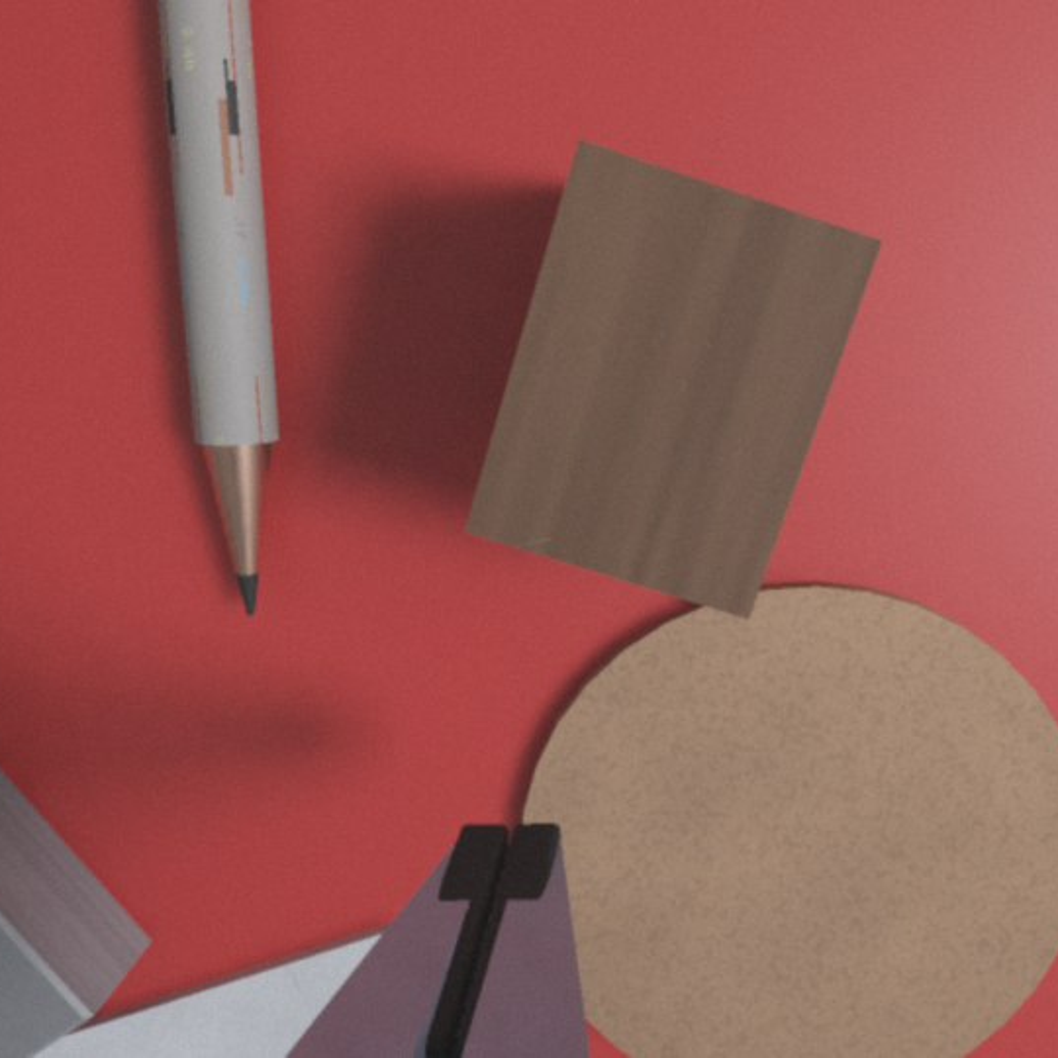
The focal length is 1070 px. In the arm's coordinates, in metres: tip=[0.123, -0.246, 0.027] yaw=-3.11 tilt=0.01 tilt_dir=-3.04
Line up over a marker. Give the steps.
Marker: at (222, 261)
Going straight down, the gripper lands at: (543, 730)
Error right in the image ≈ -0.041 m
Error up in the image ≈ 0.074 m
Image right, in the arm's axes = (cos(yaw), sin(yaw)) = (cos(-3.11), sin(-3.11)) = (-1.000, -0.032)
Image up, in the arm's axes = (-sin(yaw), cos(yaw)) = (0.032, -1.000)
Move = error right × image right + error up × image up = -0.041 × (-1.000, -0.032) + 0.074 × (0.032, -1.000) = (0.043, -0.073) m
New position = tip + move = (0.123, -0.246) + (0.043, -0.073) = (0.166, -0.319) m
Distance to move = √(0.043² + (-0.073)²) = 0.085 m
Lined up already (within 0.02 m)? 0.085 ≥ 0.02, so no
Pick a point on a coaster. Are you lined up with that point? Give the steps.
Coaster: at (810, 831)
Going straight down, the gripper lands at: (543, 730)
Error right in the image ≈ 0.043 m
Error up in the image ≈ -0.017 m
Image right, in the arm's axes = (cos(yaw), sin(yaw)) = (cos(-3.11), sin(-3.11)) = (-1.000, -0.032)
Image up, in the arm's axes = (-sin(yaw), cos(yaw)) = (0.032, -1.000)
Move = error right × image right + error up × image up = 0.043 × (-1.000, -0.032) + (-0.017) × (0.032, -1.000) = (-0.044, 0.016) m
New position = tip + move = (0.123, -0.246) + (-0.044, 0.016) = (0.079, -0.230) m
Distance to move = √((-0.044)² + 0.016²) = 0.047 m
Lined up (within 0.02 m)? 0.047 ≥ 0.02, so no
